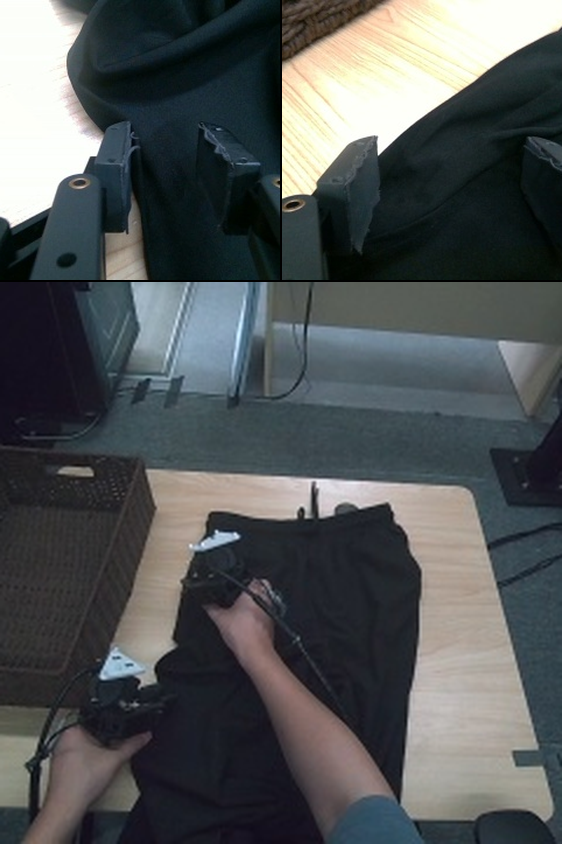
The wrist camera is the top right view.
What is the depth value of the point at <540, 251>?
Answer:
It's about 0.080 m away.
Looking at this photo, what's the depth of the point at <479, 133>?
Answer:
It's 0.100 m away.
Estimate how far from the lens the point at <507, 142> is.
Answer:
I'd say 0.098 m.
